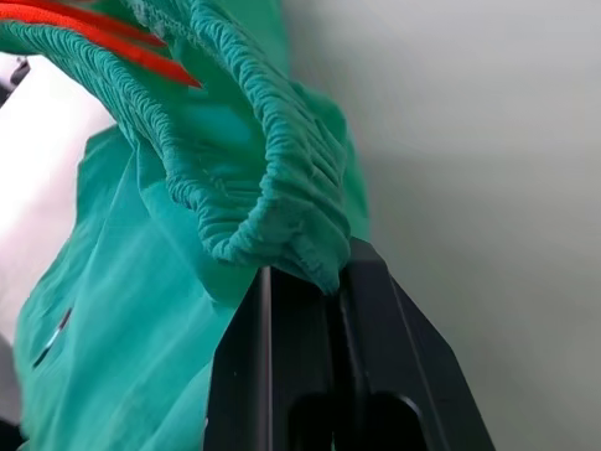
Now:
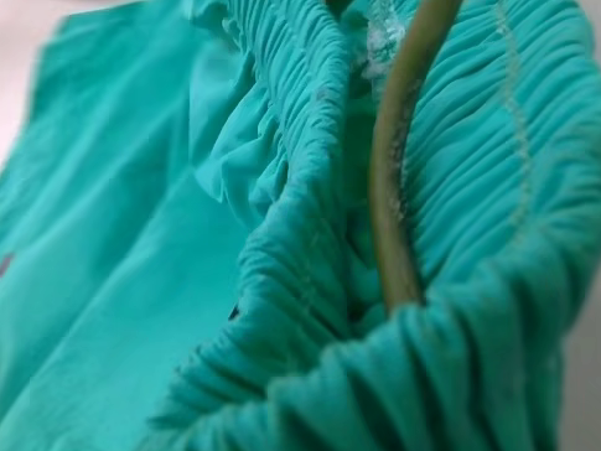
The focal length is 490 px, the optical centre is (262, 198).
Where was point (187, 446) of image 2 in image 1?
on the gripper
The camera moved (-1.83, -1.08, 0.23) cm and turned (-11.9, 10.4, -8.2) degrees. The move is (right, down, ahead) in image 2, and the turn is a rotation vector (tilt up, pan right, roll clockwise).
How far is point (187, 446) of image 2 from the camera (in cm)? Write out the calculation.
Match in image 1: it moves with the camera, so can't triangulate
Depth ≈ 6.9 cm
